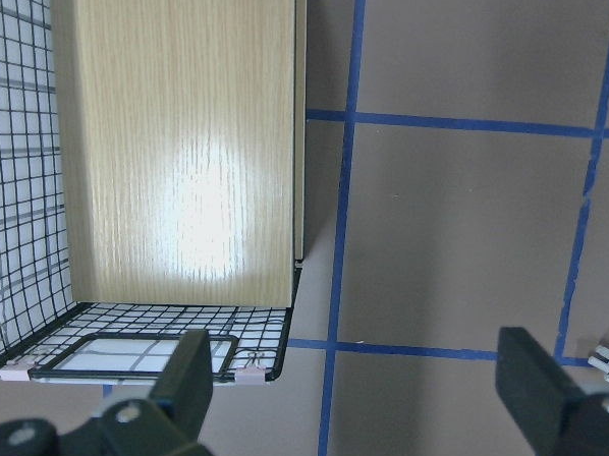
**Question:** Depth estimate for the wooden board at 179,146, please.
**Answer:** The wooden board at 179,146 sits about 40.6 centimeters away.

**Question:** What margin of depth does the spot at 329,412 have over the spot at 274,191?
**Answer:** 10.2 centimeters farther.

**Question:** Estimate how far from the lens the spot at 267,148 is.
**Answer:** Roughly 41.0 centimeters.

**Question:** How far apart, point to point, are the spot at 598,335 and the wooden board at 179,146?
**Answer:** It comes to 45.8 centimeters.

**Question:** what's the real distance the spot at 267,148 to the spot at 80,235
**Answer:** Roughly 18.4 centimeters.

